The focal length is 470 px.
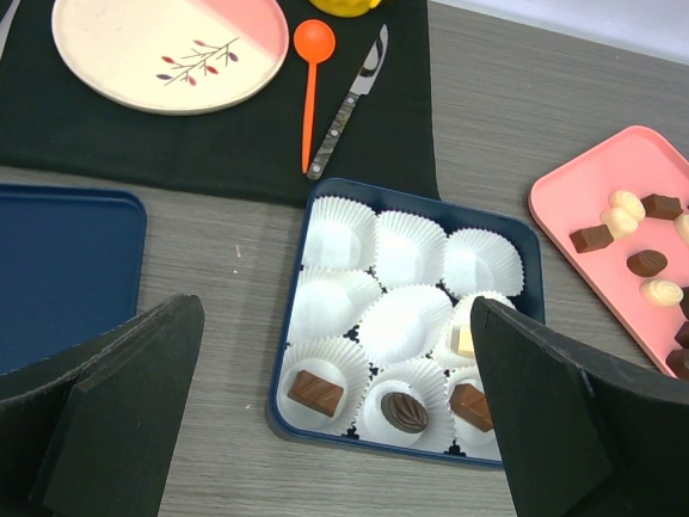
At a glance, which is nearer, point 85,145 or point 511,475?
point 511,475

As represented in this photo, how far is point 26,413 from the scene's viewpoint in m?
0.067

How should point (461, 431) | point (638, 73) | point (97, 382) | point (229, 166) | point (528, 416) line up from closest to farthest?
1. point (97, 382)
2. point (528, 416)
3. point (461, 431)
4. point (229, 166)
5. point (638, 73)

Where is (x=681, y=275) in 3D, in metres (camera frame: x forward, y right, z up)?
(0.449, 0.327, -0.016)

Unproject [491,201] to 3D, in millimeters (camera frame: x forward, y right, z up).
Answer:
(441, 139, 54)

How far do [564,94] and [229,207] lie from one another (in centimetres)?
39.8

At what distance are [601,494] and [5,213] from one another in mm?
401

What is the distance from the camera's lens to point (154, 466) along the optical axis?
0.114 meters

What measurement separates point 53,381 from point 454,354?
0.309 metres

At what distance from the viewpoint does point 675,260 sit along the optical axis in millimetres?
454

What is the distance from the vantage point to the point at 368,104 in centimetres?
45.1

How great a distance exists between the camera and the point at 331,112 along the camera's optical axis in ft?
1.433

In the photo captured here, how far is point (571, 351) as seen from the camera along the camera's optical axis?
9.6cm

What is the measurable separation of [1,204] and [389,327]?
0.302m

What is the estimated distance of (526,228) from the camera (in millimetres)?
368

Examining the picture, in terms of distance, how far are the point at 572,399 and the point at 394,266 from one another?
0.285 meters

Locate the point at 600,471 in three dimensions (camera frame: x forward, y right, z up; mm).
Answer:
(77, 42, -35)

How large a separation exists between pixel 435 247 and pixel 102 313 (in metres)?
0.253

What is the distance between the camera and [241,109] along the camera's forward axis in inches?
16.39

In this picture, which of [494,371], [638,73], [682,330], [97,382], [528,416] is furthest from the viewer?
[638,73]

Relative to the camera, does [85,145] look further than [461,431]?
Yes

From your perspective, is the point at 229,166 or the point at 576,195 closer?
the point at 229,166

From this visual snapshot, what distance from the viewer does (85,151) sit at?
0.367 m
